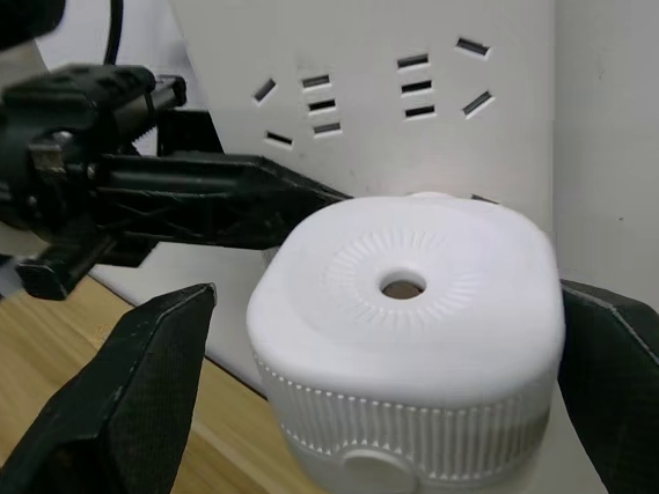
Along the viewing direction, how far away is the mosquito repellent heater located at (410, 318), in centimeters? 8 centimeters
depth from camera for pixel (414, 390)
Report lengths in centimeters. 7 centimeters
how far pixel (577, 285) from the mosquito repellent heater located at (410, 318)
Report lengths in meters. 0.04 meters
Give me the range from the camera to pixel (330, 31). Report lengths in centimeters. 11 centimeters
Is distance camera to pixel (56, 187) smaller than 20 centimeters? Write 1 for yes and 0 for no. 1
